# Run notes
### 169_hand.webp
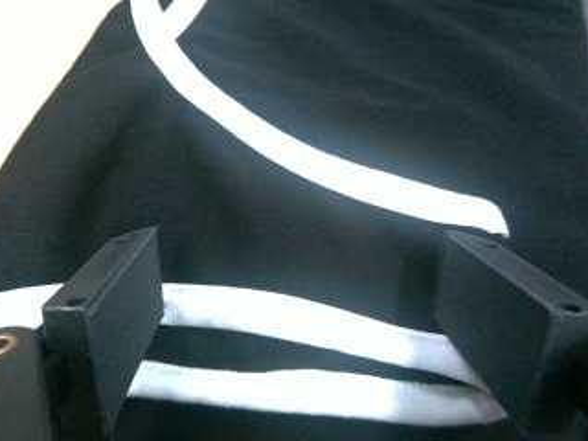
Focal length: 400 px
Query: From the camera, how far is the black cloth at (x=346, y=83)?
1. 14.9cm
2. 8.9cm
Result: 1
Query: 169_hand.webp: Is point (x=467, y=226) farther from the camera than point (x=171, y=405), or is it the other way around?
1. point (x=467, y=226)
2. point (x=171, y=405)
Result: 1
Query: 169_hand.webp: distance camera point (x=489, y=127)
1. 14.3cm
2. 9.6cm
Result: 1
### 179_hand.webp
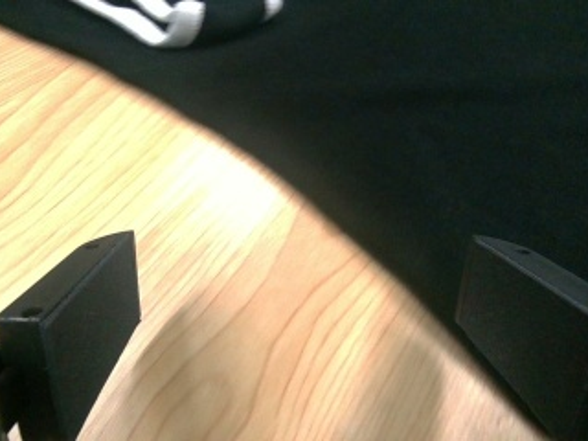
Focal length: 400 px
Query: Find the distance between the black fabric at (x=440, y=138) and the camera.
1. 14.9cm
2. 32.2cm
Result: 1
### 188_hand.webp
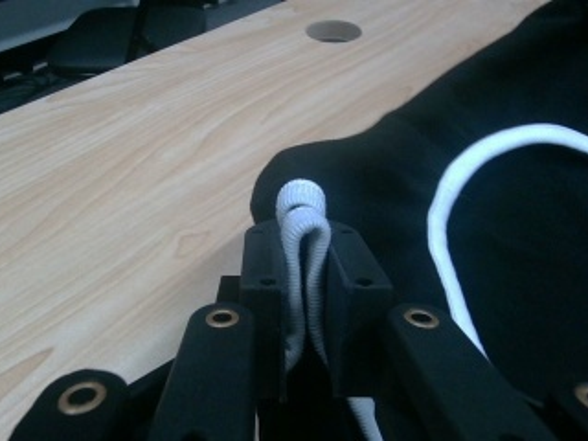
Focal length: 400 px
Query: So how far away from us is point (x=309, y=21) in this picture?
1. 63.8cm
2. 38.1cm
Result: 2
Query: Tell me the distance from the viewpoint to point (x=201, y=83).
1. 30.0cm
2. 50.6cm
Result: 1
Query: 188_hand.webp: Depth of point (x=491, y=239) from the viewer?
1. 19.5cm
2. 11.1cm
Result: 1
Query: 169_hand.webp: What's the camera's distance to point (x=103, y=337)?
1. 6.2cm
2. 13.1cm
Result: 1
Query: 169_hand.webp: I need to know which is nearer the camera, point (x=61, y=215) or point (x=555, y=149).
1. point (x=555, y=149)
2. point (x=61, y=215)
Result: 2
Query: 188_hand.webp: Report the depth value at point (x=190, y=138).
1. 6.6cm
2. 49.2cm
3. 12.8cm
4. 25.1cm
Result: 4
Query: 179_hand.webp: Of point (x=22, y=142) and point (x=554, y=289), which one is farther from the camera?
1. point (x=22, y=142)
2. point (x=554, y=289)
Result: 1
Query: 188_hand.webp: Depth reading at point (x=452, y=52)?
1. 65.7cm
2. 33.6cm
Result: 2
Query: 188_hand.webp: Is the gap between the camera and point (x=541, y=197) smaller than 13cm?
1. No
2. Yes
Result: 1
